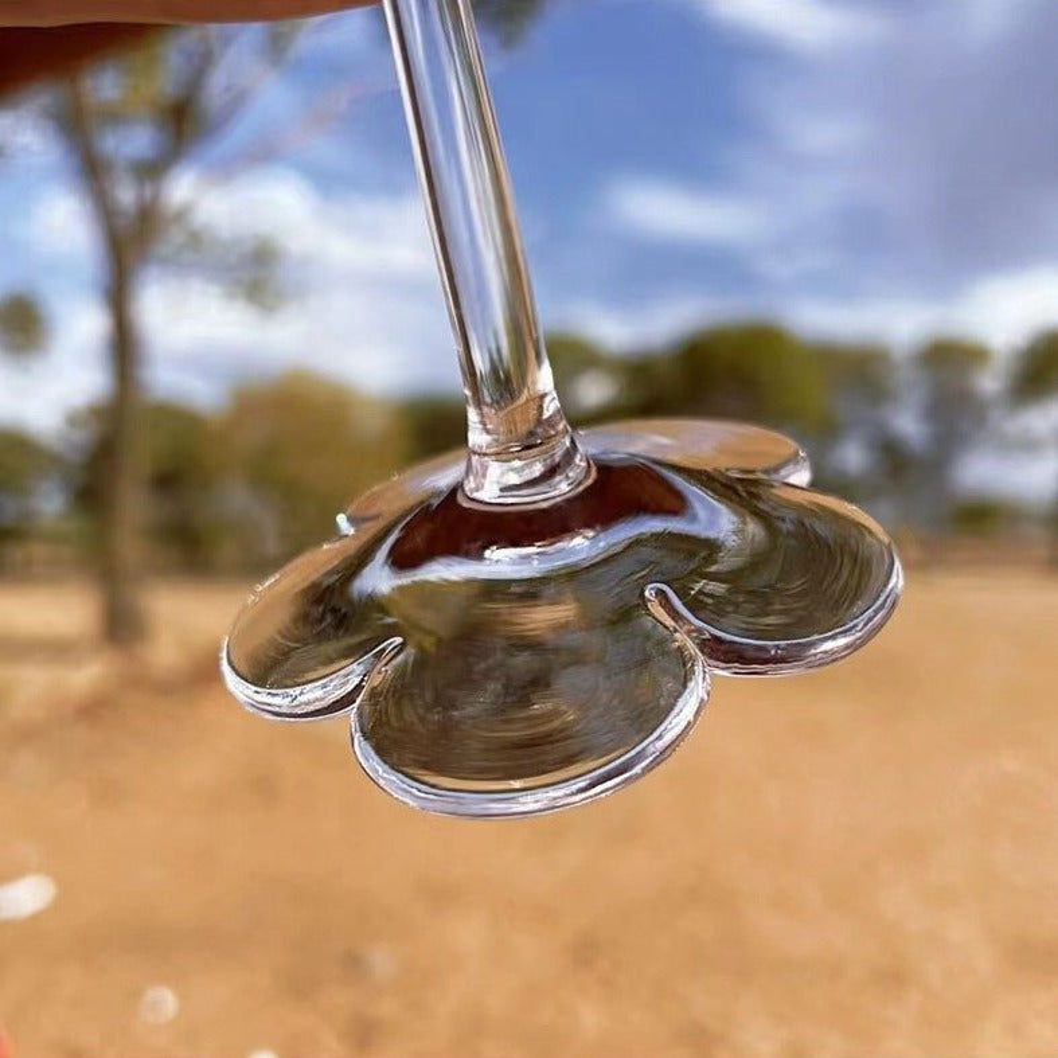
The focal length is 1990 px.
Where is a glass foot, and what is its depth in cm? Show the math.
Pixel: (561, 613)
Opposite edges: (238, 694), (883, 538)
Span in the image = √((883 - 238)² + (694 - 538)²) = 664 px
Physical span ≈ 7.2 cm
Depth = focal length × physical span / span in the image = 1990 × 7.2 / 664 = 21.6 cm
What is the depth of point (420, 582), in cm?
21.8
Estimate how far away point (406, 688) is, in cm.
21.5
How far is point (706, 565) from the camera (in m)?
0.22
